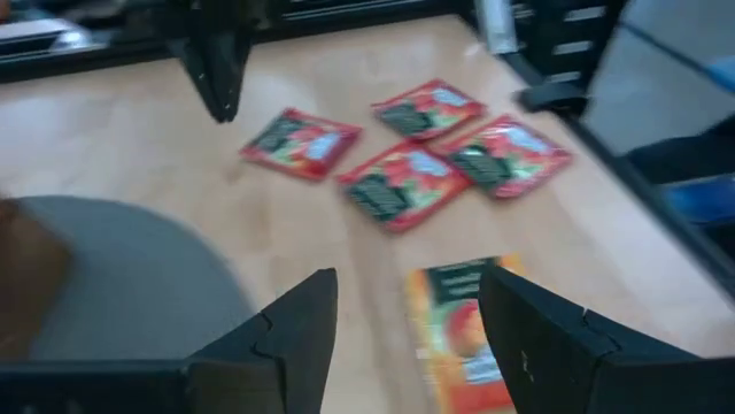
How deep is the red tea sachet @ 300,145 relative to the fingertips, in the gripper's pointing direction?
around 18.8 centimetres
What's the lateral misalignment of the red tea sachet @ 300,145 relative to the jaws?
6.5 centimetres left
